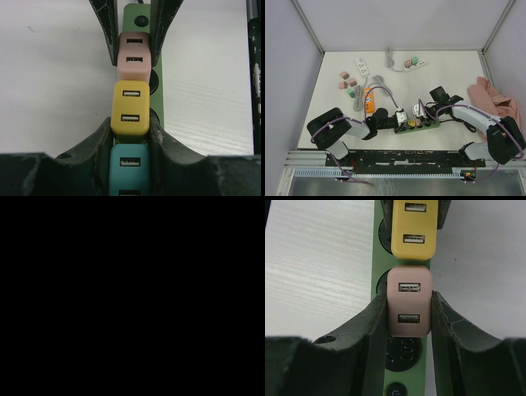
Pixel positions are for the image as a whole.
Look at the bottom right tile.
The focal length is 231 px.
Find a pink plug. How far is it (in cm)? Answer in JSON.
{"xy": [409, 306], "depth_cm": 13.1}
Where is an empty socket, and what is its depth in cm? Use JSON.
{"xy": [405, 346], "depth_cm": 17.8}
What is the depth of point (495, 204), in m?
0.21
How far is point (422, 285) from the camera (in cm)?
13.1
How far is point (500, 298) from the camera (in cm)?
21.8
